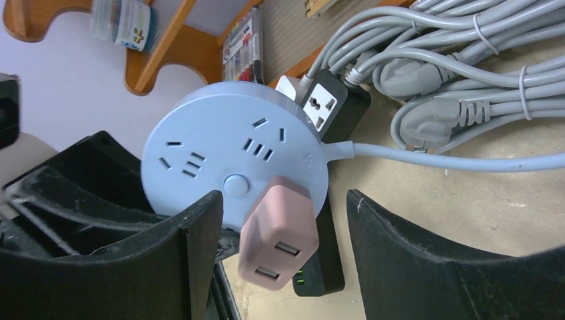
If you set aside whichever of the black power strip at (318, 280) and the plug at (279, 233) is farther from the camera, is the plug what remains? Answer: Yes
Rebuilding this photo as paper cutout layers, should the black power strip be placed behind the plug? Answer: Yes
